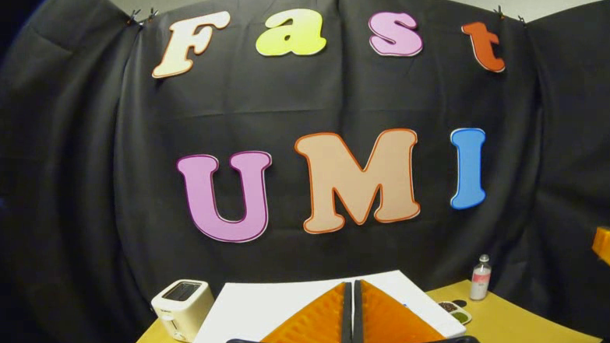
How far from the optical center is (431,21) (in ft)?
2.183

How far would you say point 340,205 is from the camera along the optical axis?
2.029ft

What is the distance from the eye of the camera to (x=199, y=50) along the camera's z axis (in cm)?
68.8

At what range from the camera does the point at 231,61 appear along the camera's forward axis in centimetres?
67.6

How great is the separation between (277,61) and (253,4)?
1.154ft

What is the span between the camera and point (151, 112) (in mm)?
658

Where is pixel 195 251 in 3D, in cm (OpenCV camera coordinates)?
(-32.2, 25.5, 63.1)

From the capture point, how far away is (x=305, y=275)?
62.1 centimetres

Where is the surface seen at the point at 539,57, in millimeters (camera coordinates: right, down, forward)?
(961, -563, 583)

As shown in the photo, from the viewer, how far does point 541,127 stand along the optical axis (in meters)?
0.613

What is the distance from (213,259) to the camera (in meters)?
0.630

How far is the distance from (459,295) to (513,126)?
2.252 feet

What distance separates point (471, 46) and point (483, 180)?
0.567m

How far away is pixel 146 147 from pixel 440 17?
113.3 centimetres

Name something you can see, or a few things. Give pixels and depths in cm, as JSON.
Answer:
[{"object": "white boxy microwave oven", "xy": [182, 311], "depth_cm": 41.5}]
